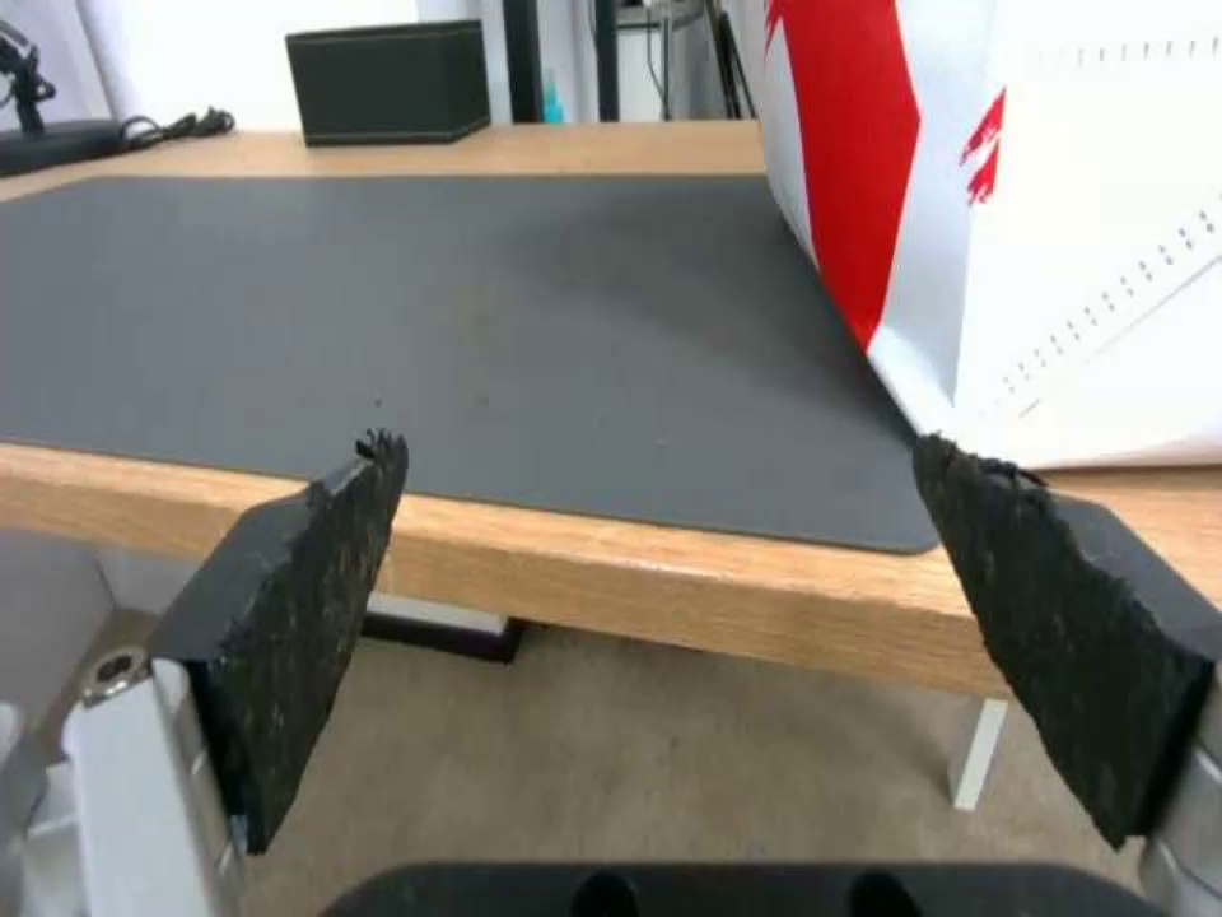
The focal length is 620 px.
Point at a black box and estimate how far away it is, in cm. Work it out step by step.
Position in the image: (396, 84)
Opposite edges: (296, 93), (486, 79)
Size in the image = √((486 − 296)² + (93 − 79)²) = 191 px
Physical size ≈ 23.0 cm
Depth = focal length × physical size ÷ size in the image = 620 × 23.0 ÷ 191 = 74.7 cm
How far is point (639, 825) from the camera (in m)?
1.05
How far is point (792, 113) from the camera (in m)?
0.26
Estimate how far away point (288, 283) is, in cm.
41.6
